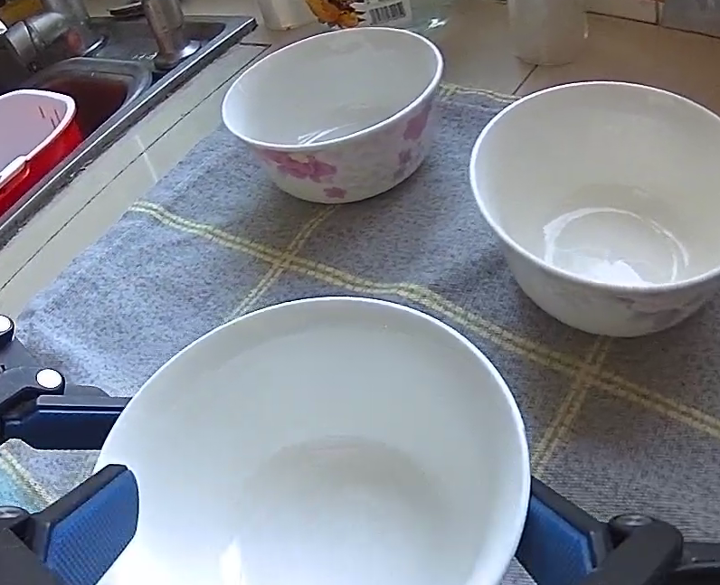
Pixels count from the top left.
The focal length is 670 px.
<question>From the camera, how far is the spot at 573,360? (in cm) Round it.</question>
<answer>24 cm</answer>
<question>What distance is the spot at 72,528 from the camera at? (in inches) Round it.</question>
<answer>4 in</answer>
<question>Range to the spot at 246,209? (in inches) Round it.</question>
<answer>13 in</answer>
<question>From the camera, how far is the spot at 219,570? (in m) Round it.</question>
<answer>0.15 m</answer>
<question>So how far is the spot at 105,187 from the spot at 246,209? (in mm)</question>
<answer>120 mm</answer>
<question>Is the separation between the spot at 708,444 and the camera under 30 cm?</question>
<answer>yes</answer>
